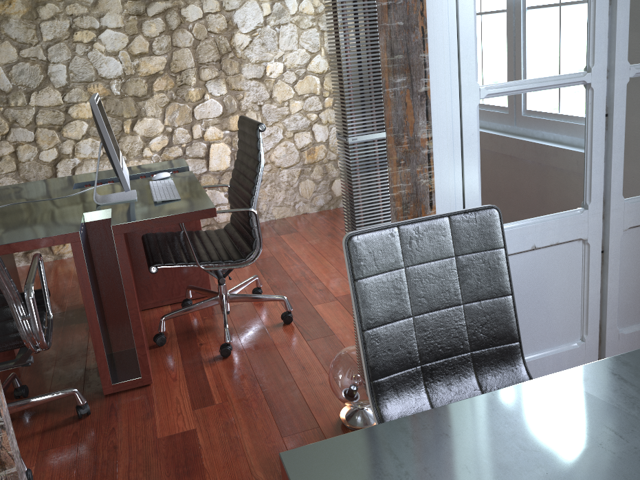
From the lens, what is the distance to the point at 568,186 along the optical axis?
201 centimetres

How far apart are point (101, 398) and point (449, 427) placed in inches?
74.3

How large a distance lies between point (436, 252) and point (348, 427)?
38.6 inches

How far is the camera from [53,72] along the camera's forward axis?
406 cm

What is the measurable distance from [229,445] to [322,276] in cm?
155

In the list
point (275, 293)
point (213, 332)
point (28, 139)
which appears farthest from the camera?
point (28, 139)

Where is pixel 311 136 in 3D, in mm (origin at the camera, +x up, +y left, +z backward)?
(815, 71, -4754)

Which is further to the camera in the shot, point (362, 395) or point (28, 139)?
point (28, 139)

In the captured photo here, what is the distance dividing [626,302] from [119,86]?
347cm

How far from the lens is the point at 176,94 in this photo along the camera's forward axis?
14.3 feet

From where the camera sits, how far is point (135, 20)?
413cm

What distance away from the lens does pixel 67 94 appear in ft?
13.5

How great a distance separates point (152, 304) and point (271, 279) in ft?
2.30

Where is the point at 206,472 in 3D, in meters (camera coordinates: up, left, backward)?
(-0.78, 0.38, -2.10)

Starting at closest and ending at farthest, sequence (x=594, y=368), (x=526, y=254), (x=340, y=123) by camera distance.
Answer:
(x=594, y=368)
(x=340, y=123)
(x=526, y=254)

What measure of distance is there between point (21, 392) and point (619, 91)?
2.60 m

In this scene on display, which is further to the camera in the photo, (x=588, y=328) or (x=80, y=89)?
(x=80, y=89)

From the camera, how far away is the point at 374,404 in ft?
4.86

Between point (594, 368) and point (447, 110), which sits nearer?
point (594, 368)

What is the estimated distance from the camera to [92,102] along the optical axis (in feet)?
8.17

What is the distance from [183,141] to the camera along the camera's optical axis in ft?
14.7

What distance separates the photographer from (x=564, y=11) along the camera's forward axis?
1.83 metres

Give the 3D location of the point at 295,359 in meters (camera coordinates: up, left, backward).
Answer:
(-0.53, 0.11, -2.75)
